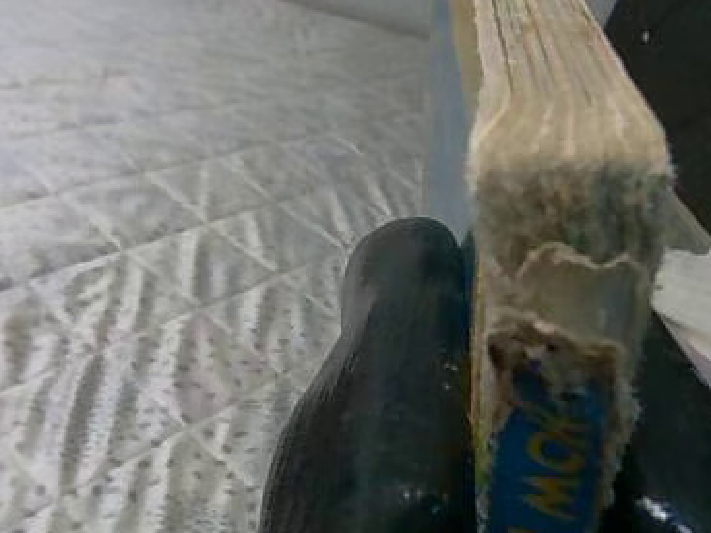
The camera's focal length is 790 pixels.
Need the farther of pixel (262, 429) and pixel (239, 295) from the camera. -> pixel (239, 295)
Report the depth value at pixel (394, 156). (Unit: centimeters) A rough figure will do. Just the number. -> 102
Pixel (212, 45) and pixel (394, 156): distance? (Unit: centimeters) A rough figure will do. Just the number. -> 32
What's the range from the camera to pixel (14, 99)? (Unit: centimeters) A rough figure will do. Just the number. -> 86
